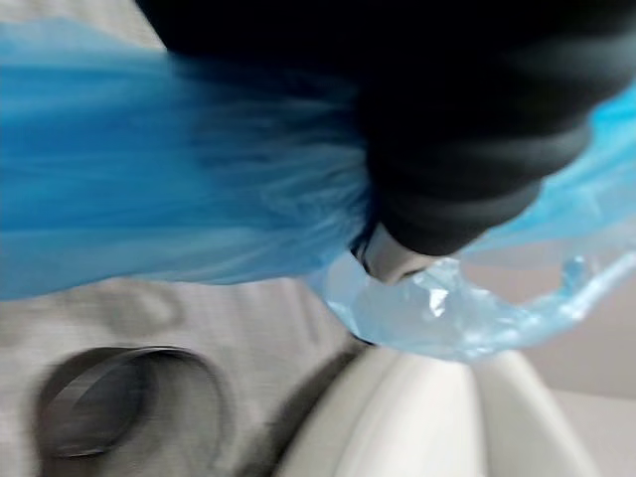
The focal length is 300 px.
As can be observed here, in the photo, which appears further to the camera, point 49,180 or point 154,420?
point 154,420

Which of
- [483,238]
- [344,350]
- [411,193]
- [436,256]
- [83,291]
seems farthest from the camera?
[344,350]

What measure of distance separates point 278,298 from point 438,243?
2.552 feet

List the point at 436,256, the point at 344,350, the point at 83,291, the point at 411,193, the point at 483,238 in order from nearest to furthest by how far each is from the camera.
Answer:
the point at 411,193 < the point at 436,256 < the point at 483,238 < the point at 83,291 < the point at 344,350

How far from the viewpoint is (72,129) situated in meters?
0.06

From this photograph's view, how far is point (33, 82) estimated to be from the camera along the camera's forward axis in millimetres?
61

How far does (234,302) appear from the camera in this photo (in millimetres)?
713

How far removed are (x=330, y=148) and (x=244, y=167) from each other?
0.072 feet

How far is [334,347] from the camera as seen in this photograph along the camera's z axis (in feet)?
3.22

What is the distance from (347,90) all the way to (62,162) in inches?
2.55

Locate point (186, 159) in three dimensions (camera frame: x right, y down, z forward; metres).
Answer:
(-0.033, -0.020, 0.071)

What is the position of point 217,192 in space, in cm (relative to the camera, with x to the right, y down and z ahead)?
(-2.9, -1.4, 7.8)

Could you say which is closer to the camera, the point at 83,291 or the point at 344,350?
the point at 83,291

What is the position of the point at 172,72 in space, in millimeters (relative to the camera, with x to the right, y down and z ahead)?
(-32, -36, 62)

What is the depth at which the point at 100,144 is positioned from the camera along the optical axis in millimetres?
66

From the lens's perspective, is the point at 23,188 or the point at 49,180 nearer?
the point at 49,180

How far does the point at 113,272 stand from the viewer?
0.263 feet

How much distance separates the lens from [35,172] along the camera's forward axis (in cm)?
8.0

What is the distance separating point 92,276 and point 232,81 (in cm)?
6.2

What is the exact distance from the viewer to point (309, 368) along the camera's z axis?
0.88 m

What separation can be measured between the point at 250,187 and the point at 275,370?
0.80 m

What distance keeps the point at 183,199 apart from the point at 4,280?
0.05m

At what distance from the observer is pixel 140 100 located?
0.06 m
